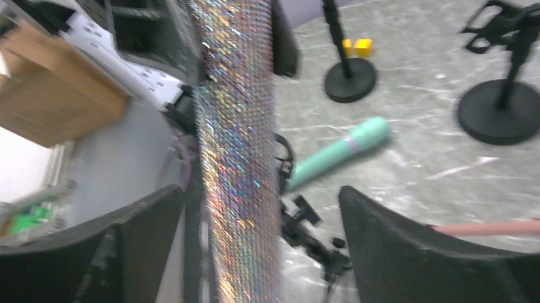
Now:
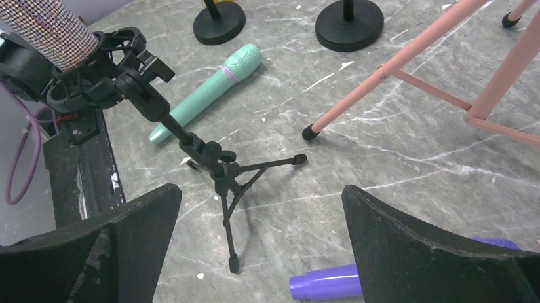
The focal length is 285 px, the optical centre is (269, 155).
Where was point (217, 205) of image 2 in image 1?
[317, 272]
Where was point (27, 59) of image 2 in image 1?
[188, 106]
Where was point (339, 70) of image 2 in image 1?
[476, 164]
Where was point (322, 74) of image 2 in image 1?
[454, 165]
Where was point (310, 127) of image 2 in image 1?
[430, 225]
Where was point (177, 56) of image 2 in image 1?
[303, 107]
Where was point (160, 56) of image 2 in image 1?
[287, 103]
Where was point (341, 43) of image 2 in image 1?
[485, 134]
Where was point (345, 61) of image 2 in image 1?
[486, 155]
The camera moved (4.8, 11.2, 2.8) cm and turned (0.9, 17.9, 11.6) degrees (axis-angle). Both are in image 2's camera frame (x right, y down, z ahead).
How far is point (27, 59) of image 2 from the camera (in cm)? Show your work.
Match in image 1: (188, 106)
Lens distortion: small
With the camera's turn undone = (188, 106) rotated by (-0.9, -17.9, -11.6) degrees = (70, 133)
Shift in y = 133 − 59 = 74 px
Pixels from centre = 133 − 155 = -22 px
Depth = (focal length × move down − pixels from centre × move ahead) / shift = (285 × 11.2 − (-22) × 2.8) / 74 = (3192 − (-61.6)) / 74 = 3253.6 / 74 = 44.0 cm
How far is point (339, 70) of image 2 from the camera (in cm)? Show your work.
Match in image 1: (476, 164)
Lens distortion: small
With the camera's turn undone = (476, 164) rotated by (-0.9, -17.9, -11.6) degrees = (361, 139)
Shift in y = 139 − 70 = 69 px
Pixels from centre = 139 − 155 = -16 px
Depth = (focal length × move down − pixels from centre × move ahead) / shift = (285 × 11.2 − (-16) × 2.8) / 69 = (3192 − (-44.8)) / 69 = 3236.8 / 69 = 46.9 cm
